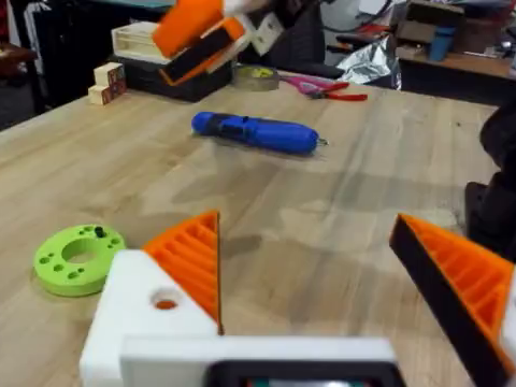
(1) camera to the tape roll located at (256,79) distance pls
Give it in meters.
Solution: 0.852 m
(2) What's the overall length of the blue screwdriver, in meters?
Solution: 0.228 m
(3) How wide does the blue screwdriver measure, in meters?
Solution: 0.043 m
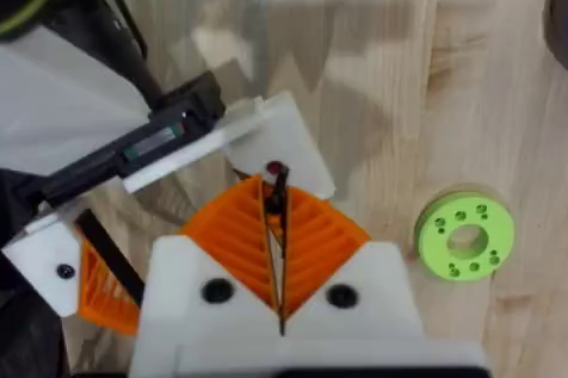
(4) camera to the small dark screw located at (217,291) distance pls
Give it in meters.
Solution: 0.139 m
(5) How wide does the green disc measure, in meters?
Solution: 0.088 m
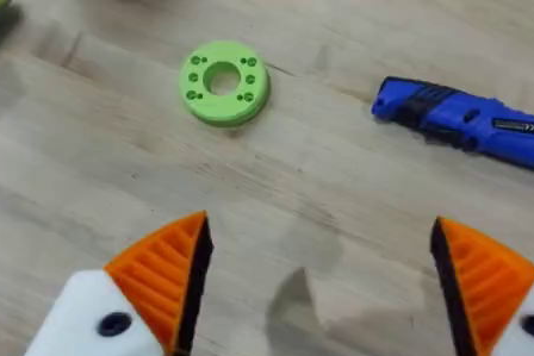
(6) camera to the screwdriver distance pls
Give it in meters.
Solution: 0.401 m
